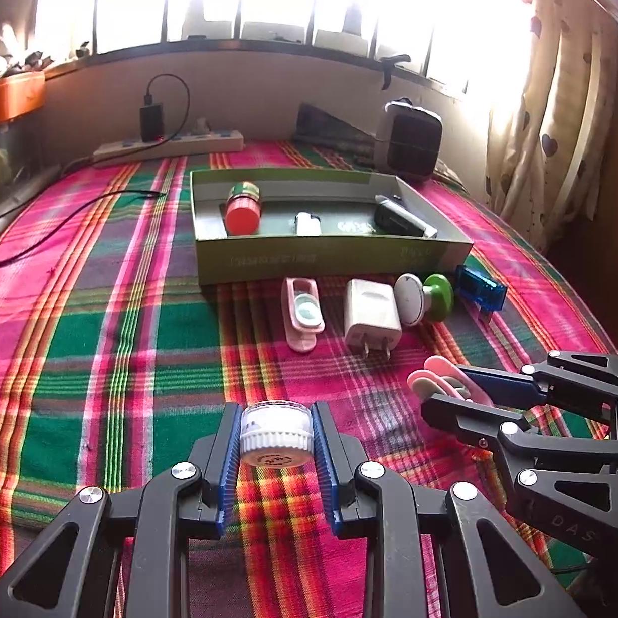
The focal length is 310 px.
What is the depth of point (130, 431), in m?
0.13
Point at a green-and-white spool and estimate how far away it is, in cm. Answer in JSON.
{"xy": [425, 299], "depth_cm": 18.0}
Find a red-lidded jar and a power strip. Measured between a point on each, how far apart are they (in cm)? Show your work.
Red-lidded jar: at (242, 211), depth ≈ 22.8 cm
Power strip: at (171, 147), depth ≈ 41.6 cm
Difference across the image ≈ 24.8 cm
Depth difference = 41.6 - 22.8 = 18.8 cm
Distance = sqrt(difference across the image^2 + depth difference^2) = sqrt(24.8^2 + 18.8^2) = 31.1 cm
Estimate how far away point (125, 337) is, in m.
0.17
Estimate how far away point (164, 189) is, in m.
0.32
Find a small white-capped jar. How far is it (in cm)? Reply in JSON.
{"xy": [274, 434], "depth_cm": 9.9}
